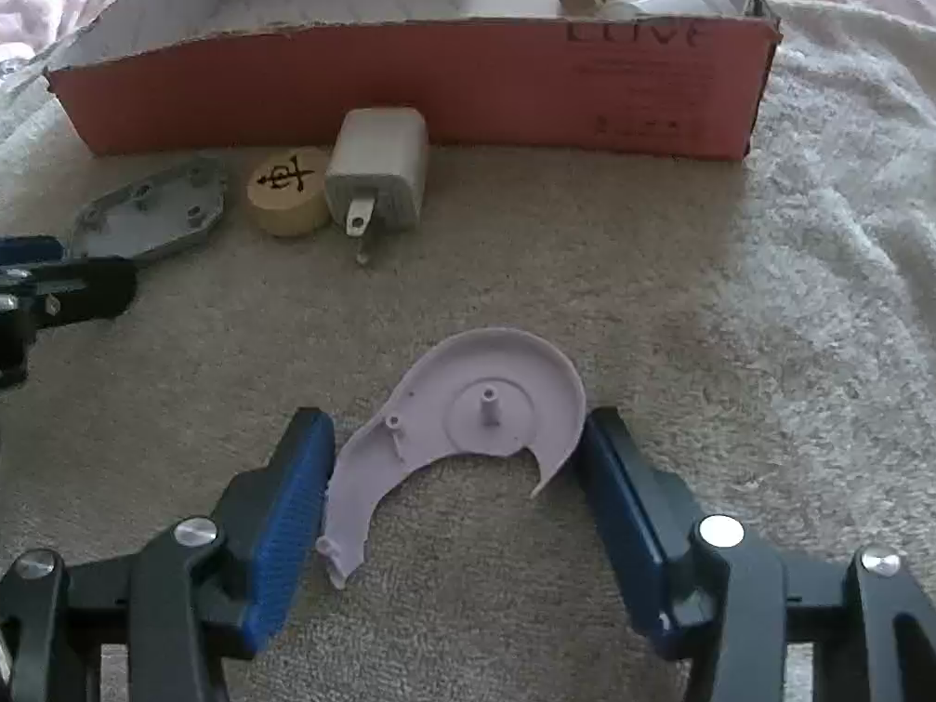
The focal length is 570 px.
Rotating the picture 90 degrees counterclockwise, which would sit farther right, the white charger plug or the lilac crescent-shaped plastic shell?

the lilac crescent-shaped plastic shell

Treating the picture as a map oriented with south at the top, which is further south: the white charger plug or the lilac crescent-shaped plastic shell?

the white charger plug

